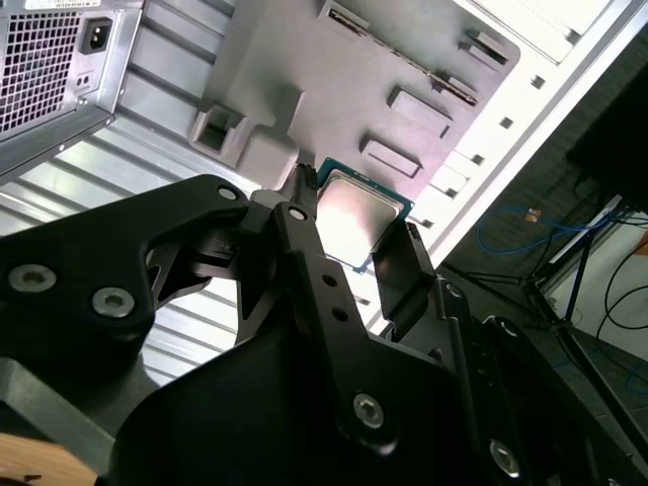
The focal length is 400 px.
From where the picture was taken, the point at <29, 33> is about 22.0 cm away.
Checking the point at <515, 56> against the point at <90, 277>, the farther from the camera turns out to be the point at <515, 56>.
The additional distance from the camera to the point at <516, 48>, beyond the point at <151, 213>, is 22.2 cm.
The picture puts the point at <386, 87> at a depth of 33.7 cm.
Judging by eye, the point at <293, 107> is 29.8 cm from the camera.
